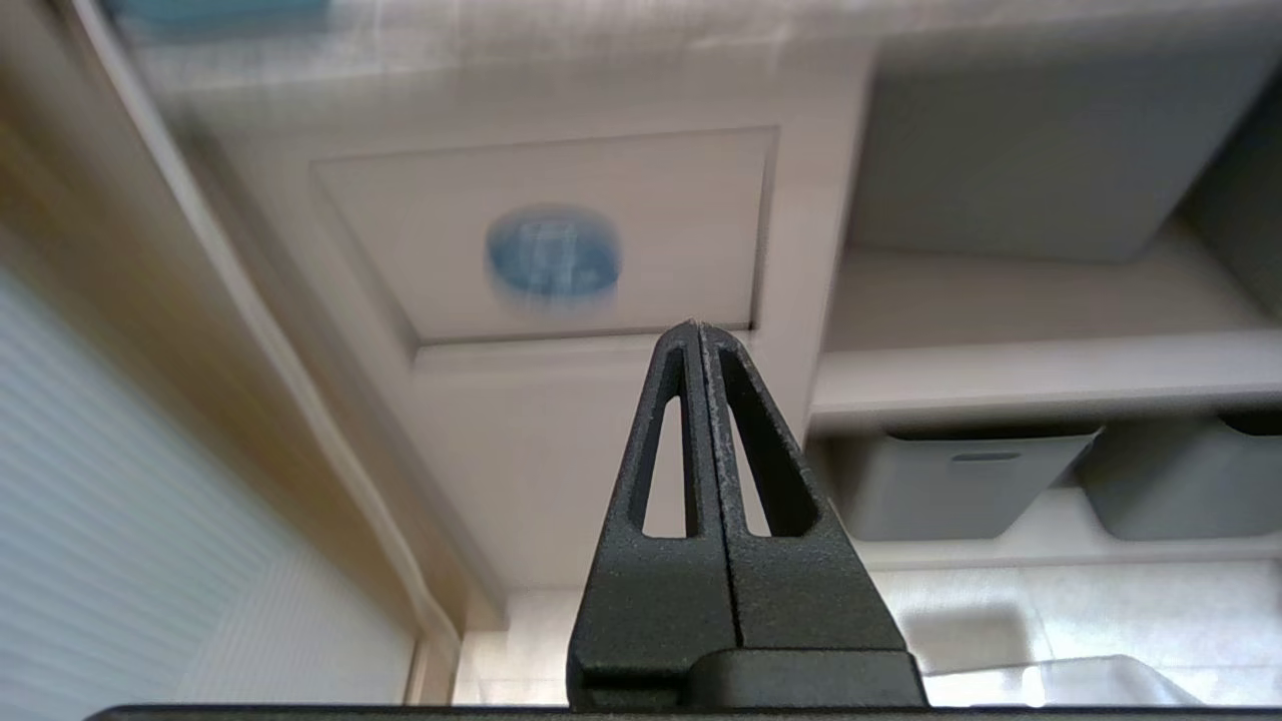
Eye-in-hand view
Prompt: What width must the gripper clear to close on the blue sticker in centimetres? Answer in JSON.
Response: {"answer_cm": 10.0}

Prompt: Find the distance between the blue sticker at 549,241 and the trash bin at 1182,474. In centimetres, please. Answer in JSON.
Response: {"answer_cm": 83.9}

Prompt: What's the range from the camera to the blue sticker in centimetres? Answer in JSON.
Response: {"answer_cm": 48.9}

